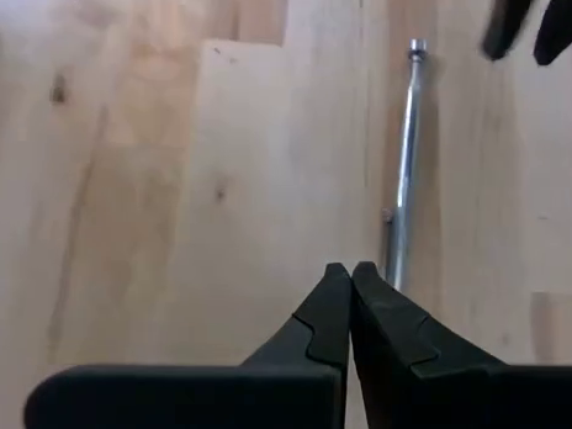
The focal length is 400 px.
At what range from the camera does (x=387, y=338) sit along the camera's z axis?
67 millimetres

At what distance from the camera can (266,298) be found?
0.188 metres

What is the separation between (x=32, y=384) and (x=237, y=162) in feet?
0.443

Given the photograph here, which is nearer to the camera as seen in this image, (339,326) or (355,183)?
(339,326)

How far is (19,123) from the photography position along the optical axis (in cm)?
21.4

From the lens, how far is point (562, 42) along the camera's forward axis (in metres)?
0.150

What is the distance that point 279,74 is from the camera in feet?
0.715

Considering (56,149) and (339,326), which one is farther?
(56,149)

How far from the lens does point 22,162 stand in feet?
0.683

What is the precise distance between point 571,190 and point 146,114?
0.227 meters

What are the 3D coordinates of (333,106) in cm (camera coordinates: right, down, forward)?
(2.6, -5.8, 21.2)

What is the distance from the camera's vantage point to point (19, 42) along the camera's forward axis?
226 millimetres

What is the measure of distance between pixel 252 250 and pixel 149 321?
56 mm

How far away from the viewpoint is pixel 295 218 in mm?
198

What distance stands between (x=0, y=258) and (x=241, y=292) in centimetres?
11.4

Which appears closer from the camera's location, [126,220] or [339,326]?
[339,326]

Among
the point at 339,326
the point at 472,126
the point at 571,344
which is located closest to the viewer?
the point at 339,326

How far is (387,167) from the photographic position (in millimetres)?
203

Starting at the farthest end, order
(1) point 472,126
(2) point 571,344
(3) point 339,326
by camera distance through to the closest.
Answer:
1. (1) point 472,126
2. (2) point 571,344
3. (3) point 339,326

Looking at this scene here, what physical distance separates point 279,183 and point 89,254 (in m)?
0.096

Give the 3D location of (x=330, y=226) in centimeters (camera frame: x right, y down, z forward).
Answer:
(2.3, 0.6, 19.6)

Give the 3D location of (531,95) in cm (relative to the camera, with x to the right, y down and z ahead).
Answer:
(13.7, -6.7, 21.2)
